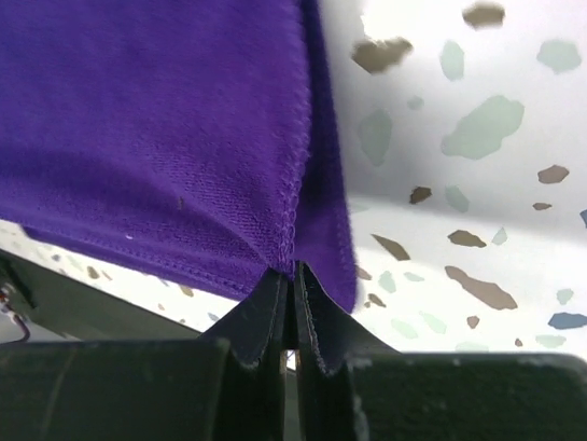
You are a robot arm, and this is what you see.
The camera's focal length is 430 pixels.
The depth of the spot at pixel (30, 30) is 193 mm.
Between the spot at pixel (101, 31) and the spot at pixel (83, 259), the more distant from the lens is the spot at pixel (83, 259).
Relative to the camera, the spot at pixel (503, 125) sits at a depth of 130 mm.
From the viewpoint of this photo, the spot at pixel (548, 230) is 144 mm away.
